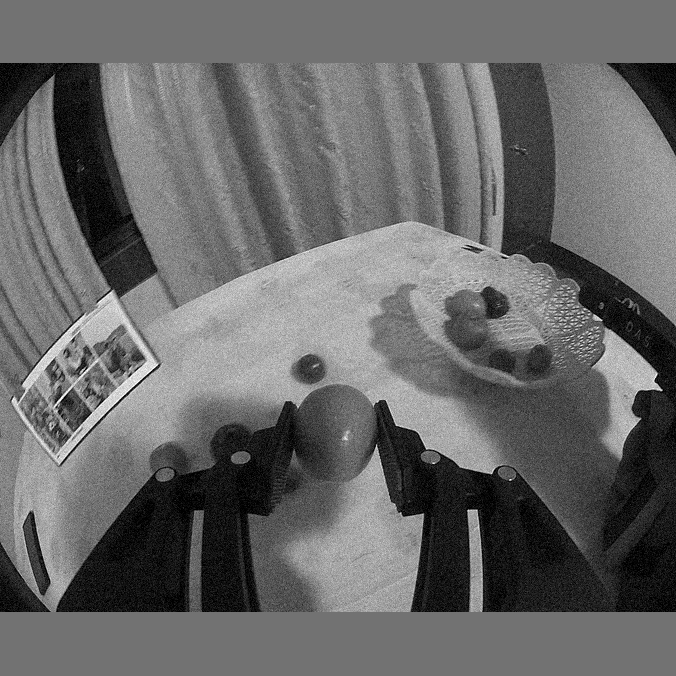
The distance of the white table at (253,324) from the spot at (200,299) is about 14.1 cm.
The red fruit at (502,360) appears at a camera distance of 19.7 cm.
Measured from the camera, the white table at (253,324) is 35.4 cm away.
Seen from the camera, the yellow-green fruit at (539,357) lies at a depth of 18.7 cm.
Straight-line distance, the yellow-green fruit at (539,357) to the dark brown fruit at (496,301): 8.8 cm.
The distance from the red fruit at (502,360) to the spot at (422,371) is 7.8 cm.
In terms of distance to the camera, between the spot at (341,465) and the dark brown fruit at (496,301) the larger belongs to the dark brown fruit at (496,301).
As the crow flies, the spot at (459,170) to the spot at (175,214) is 89.7 cm.
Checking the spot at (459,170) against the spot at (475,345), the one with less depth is the spot at (475,345).
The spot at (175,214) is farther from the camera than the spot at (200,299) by 8.6 cm.
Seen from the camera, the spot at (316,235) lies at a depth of 72.6 cm.
